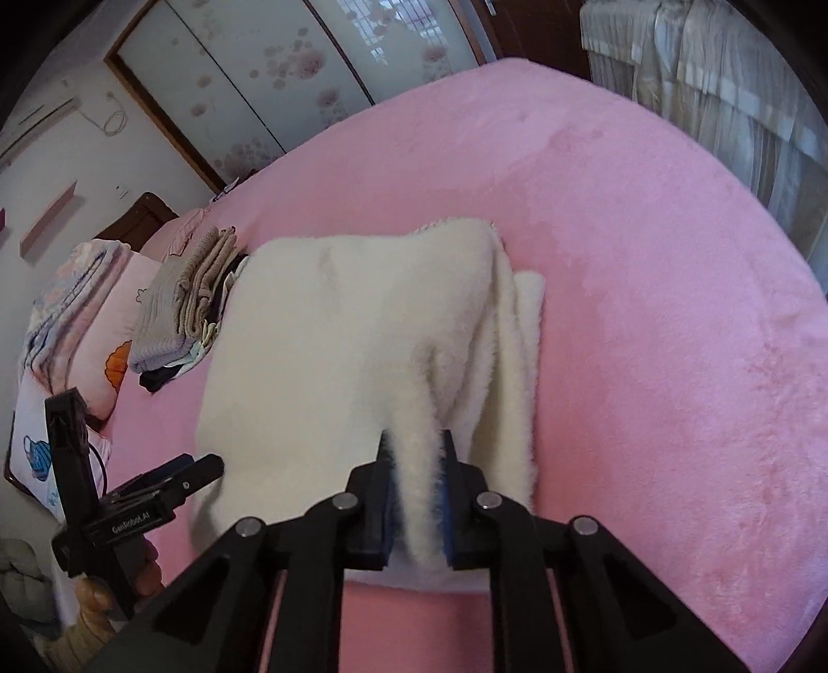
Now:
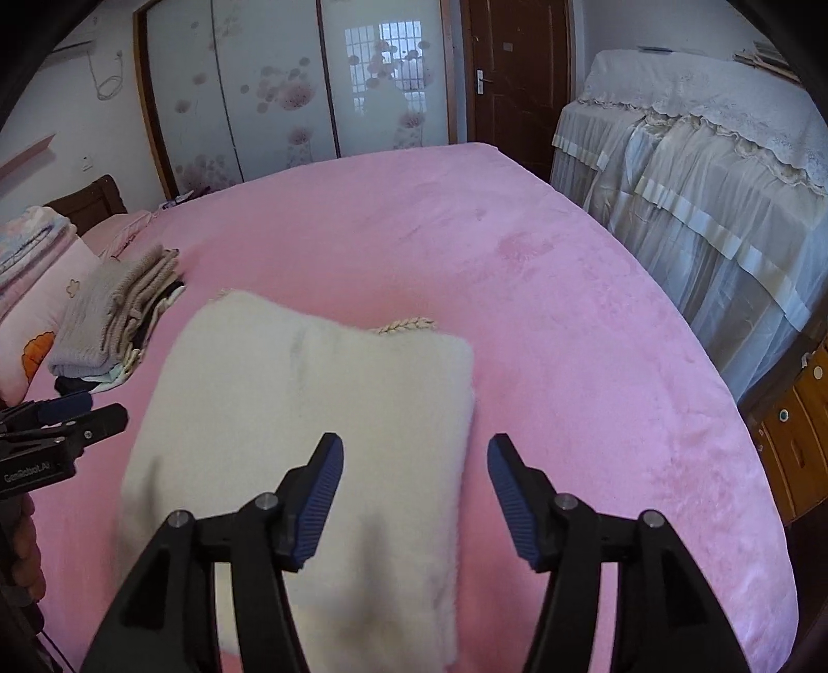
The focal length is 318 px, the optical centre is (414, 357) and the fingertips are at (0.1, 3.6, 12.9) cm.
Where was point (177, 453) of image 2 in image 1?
[240, 394]
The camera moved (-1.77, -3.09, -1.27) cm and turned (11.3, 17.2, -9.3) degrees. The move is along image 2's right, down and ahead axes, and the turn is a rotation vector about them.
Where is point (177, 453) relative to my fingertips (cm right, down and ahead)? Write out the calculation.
In image 1: (240, 394)
Lens distortion: too large to triangulate
Estimated depth: about 18.3 cm
Right of the camera: about -18.0 cm
Down from the camera: about 7.3 cm
Offset = (right, down, depth) - fingertips = (-18.0, 7.3, 18.3) - (0.1, 3.6, 12.9) = (-18.1, 3.7, 5.4) cm
Would the fingertips close on that exact spot? no
